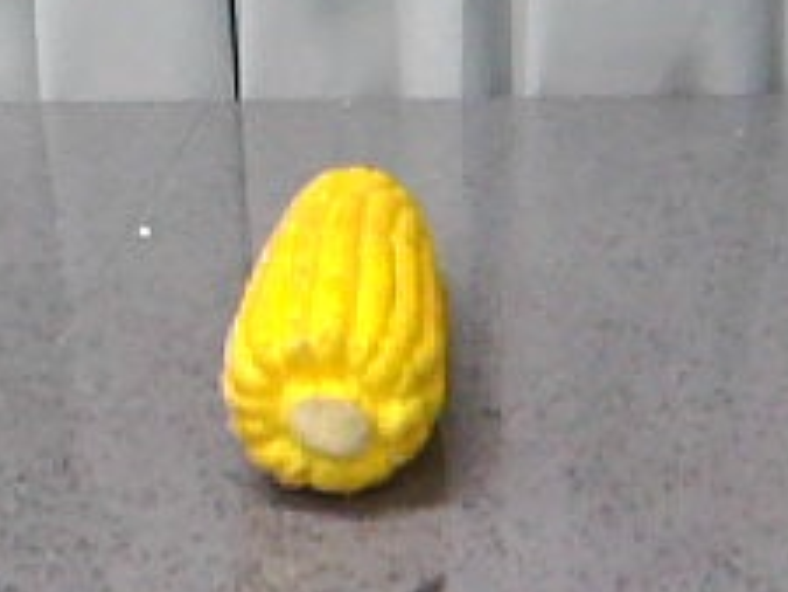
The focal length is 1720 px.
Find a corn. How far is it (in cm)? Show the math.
Pixel: (334, 362)
Opposite edges: (235, 324), (445, 336)
Size in pixels = sqrt((445 - 235)^2 + (336 - 324)^2) = 210 px
Physical size: about 4.9 cm
Depth = focal length * physical size / size in pixels = 1720 * 4.9 / 210 = 40.1 cm
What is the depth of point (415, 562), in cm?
36.6
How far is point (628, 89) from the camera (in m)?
0.775
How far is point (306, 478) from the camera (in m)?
0.387
